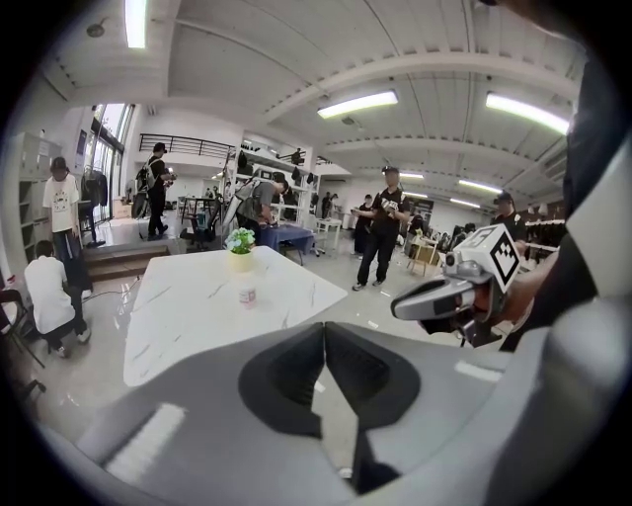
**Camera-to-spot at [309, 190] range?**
3.35 m

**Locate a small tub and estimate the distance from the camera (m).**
[247, 294], 0.39 m

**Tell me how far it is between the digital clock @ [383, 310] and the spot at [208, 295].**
no digital clock in this image

